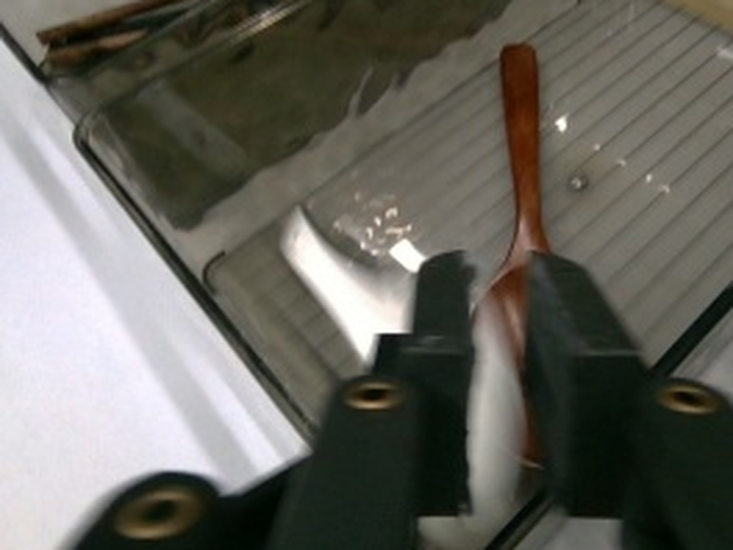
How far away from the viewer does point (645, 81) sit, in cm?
23.9 centimeters
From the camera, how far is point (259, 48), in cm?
19.4 centimeters
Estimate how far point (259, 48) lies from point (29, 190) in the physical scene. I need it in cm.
14.4 centimeters
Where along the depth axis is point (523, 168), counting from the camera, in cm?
22.1 centimeters
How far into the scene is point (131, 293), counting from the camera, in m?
0.236 meters
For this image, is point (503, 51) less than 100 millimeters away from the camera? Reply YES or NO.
NO
